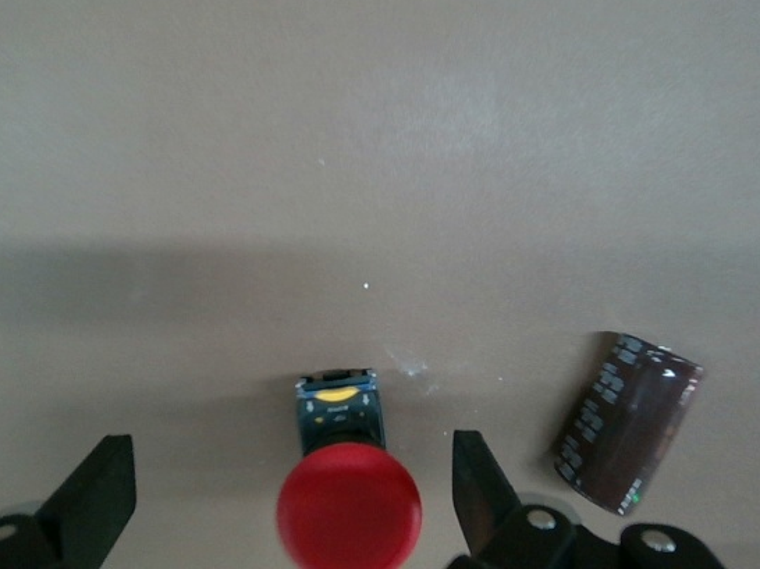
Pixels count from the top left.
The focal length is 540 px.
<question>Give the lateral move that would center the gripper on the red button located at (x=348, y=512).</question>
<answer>Right by 1.5 cm</answer>
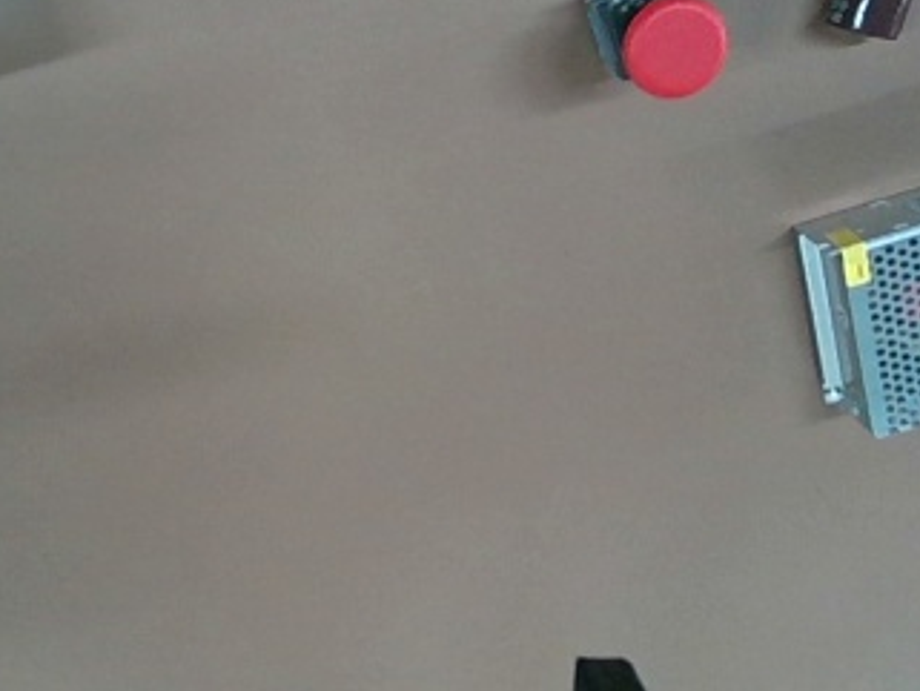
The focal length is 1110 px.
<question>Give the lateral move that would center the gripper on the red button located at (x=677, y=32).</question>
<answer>Right by 14.2 cm</answer>
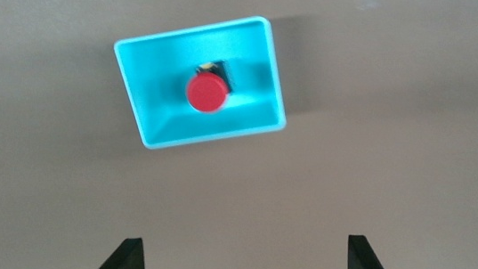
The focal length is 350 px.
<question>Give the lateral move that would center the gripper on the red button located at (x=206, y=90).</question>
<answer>Left by 4.8 cm</answer>
